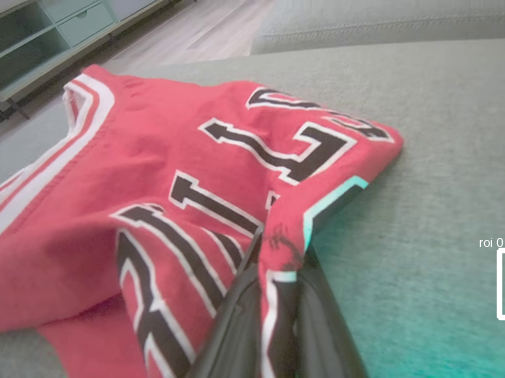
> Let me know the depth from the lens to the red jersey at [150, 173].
109 mm
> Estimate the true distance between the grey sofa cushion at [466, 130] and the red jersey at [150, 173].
143 mm
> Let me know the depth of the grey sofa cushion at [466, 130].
114 mm
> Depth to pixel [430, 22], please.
325 mm
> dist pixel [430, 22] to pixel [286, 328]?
427 mm
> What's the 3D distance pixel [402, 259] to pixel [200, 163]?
83 mm
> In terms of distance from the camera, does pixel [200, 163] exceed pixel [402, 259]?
yes
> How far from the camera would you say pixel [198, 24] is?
2096 mm
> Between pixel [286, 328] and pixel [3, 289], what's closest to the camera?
pixel [286, 328]
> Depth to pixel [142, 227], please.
85 mm
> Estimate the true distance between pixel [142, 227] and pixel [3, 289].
64 mm
